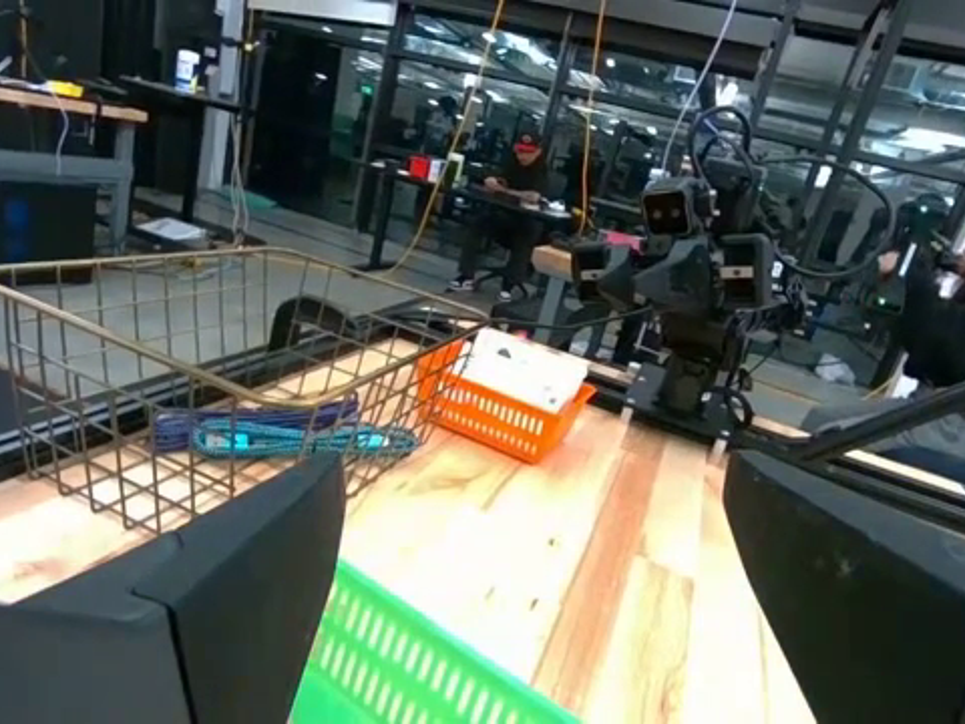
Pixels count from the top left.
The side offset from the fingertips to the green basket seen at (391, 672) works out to 2.0 inches left.
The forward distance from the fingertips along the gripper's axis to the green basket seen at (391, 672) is 4.7 inches.
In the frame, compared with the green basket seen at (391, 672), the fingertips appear higher.
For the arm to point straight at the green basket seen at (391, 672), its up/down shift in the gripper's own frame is 6.3 inches down.
